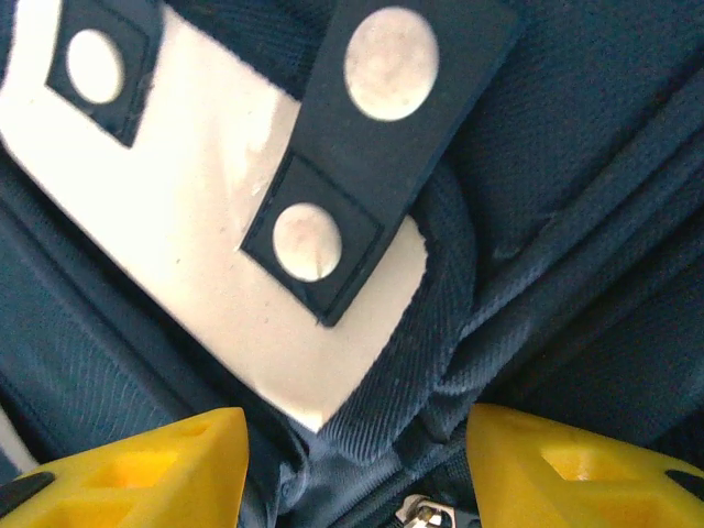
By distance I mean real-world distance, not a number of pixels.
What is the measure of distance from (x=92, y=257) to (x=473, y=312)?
0.338 ft

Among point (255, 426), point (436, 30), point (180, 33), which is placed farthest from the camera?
point (255, 426)

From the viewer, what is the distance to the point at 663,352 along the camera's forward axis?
6.9cm

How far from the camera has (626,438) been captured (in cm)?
7.5

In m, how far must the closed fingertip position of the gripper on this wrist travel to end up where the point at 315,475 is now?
0.03

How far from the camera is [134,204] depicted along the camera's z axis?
10.0 cm

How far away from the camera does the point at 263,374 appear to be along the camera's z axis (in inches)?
3.83

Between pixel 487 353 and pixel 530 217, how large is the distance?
2.5cm

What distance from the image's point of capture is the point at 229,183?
8.6cm

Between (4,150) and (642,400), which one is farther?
(4,150)

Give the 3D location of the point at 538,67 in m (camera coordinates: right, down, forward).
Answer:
(0.027, -0.029, 0.062)

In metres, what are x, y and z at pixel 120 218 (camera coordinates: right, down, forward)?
(-0.056, -0.011, 0.103)

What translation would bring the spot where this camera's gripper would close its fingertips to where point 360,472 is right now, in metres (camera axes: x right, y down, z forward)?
(0.001, 0.014, 0.008)

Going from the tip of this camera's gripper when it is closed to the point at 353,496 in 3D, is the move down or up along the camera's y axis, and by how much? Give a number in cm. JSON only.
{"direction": "down", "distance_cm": 2.3}

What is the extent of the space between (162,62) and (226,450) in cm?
7.6

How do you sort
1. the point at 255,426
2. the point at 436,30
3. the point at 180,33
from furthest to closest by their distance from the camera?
the point at 255,426, the point at 180,33, the point at 436,30

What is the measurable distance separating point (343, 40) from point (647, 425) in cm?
8.1

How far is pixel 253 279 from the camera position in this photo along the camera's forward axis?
0.09 metres

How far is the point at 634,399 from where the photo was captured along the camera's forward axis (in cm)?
7.3

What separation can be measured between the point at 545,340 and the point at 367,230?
0.121 ft

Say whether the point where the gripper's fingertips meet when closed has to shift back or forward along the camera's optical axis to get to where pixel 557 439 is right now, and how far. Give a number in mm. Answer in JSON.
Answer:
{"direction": "back", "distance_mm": 20}

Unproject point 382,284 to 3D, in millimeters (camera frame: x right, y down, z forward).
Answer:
(5, 4, 77)

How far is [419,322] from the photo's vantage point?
0.08m

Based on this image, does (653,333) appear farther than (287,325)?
No

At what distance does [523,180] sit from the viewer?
2.63 inches
